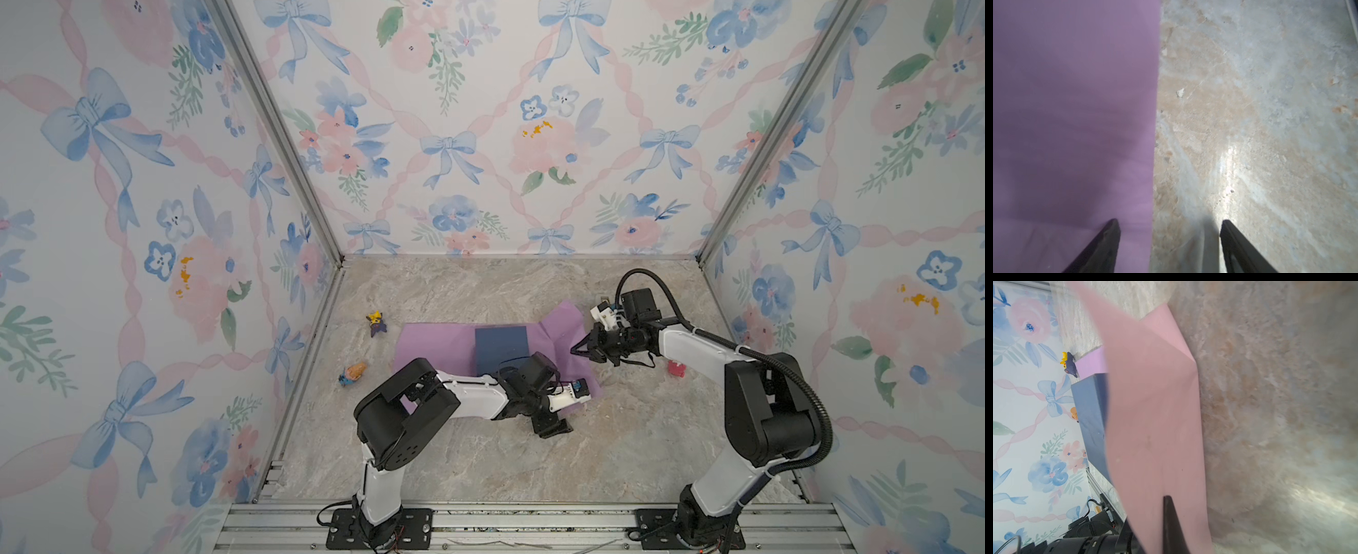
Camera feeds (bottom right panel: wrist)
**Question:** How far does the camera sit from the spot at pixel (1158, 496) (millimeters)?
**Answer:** 89 mm.

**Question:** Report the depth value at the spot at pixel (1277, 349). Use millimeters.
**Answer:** 108 mm.

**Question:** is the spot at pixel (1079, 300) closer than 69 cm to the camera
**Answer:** Yes.

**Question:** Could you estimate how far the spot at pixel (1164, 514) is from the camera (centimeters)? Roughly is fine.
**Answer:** 8 cm.

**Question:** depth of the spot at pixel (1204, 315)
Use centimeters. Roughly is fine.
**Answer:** 14 cm.

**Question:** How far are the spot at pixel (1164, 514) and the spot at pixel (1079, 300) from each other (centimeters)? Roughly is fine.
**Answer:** 44 cm.

